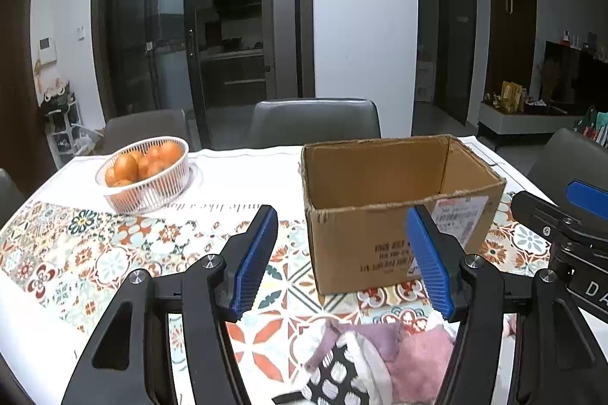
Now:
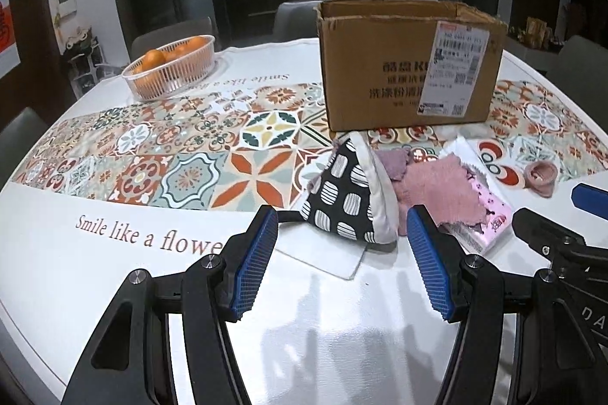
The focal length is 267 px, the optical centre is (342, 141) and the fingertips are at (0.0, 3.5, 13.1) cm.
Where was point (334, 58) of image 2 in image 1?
[324, 246]
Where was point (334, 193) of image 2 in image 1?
[334, 391]
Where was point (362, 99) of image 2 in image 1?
[353, 273]
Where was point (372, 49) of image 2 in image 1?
[364, 235]
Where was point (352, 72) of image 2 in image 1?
[343, 254]
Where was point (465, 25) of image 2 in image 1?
[464, 197]
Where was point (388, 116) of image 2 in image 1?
[378, 281]
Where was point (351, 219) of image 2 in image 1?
out of view
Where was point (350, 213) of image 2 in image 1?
out of view
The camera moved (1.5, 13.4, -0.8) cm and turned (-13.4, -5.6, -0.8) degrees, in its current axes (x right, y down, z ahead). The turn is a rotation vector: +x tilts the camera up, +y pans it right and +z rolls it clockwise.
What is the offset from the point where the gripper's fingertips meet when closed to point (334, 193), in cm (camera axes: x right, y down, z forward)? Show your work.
Same point in image 1: (334, 391)
Lens distortion: too large to triangulate
Depth ≈ 21.0 cm
Right of the camera = (x − centre x) × depth ÷ focal length = (334 − 342) × 21.0 ÷ 267 = -0.6 cm
Down from the camera = (y − centre y) × depth ÷ focal length = (193 − 141) × 21.0 ÷ 267 = 4.1 cm
Offset = (right, down, depth) − fingertips = (-0.6, 4.1, 21.0) − (0.0, 3.5, 13.1) = (-0.6, 0.6, 7.9) cm
Between the fingers? no
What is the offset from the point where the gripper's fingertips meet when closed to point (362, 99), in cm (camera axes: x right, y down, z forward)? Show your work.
Same point in image 1: (353, 273)
Lens distortion: too large to triangulate
Depth ≈ 31.5 cm
Right of the camera ≈ 2.5 cm
Down from the camera ≈ -5.1 cm
Offset = (right, down, depth) − fingertips = (2.5, -5.1, 31.5) − (0.0, 3.5, 13.1) = (2.5, -8.6, 18.4) cm
Between the fingers? no
